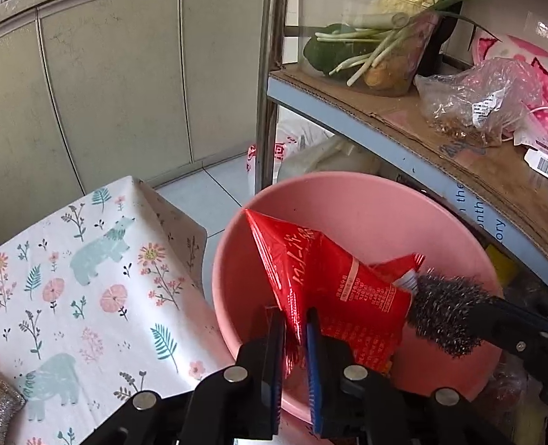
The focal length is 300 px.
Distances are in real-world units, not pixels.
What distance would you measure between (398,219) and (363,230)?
38 millimetres

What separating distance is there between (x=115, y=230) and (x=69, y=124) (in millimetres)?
680

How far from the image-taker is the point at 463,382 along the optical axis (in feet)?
0.460

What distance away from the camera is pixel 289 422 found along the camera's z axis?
127 mm

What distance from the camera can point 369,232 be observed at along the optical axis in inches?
11.65

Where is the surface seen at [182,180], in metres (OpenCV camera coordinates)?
(-0.335, -0.156, 1.046)

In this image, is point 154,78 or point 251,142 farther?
point 251,142

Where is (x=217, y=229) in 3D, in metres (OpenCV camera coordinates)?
(-0.173, 0.022, 0.894)

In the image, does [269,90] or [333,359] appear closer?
[333,359]

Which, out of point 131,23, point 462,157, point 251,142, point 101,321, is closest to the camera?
point 101,321

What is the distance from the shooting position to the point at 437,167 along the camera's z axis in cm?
27.3

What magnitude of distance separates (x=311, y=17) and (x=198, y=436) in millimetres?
452

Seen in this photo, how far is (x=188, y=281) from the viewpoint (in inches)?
7.58

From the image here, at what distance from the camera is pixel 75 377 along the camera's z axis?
0.136 metres

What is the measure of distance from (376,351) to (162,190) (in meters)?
1.000

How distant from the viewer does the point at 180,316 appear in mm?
165

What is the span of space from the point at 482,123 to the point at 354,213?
18.1 centimetres

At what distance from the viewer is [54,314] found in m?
0.163

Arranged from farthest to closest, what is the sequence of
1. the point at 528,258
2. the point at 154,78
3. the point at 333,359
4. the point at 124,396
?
the point at 154,78
the point at 528,258
the point at 124,396
the point at 333,359

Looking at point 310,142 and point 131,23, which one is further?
point 310,142

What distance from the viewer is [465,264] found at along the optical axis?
8.69 inches

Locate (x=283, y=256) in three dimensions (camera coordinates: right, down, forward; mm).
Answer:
(4, 13, 116)

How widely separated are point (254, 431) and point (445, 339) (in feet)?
0.443
